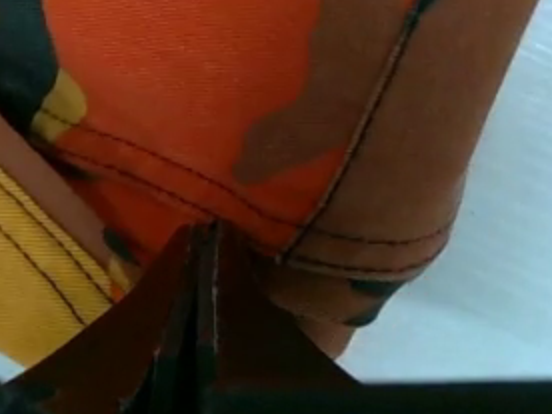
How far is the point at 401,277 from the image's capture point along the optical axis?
148 mm

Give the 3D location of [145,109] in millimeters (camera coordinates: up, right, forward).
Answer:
(18, -25, 146)

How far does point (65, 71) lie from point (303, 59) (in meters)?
0.050

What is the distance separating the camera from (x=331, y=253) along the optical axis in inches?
5.65

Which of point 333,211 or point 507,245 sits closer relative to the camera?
point 333,211

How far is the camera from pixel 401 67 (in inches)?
4.95

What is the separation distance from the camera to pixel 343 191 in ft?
0.452

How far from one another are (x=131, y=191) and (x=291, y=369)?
82 millimetres

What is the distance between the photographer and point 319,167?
13.7cm

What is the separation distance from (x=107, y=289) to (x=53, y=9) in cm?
5.5

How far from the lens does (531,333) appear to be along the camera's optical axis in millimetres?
170

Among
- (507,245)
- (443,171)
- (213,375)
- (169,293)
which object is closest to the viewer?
(213,375)

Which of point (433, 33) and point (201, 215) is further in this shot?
point (201, 215)

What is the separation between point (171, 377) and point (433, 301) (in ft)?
0.338

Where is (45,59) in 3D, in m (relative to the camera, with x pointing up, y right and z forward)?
(0.029, -0.045, 0.151)

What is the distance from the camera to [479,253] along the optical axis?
0.168 meters

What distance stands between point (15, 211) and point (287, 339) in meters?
0.082

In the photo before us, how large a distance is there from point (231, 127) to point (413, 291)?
0.061m

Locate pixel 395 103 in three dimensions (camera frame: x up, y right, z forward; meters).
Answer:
(0.017, 0.019, 0.129)

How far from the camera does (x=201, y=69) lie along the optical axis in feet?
0.450

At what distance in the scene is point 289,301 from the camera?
0.149 meters

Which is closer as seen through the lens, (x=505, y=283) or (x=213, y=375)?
(x=213, y=375)

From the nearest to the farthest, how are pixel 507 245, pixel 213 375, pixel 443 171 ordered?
pixel 213 375 < pixel 443 171 < pixel 507 245
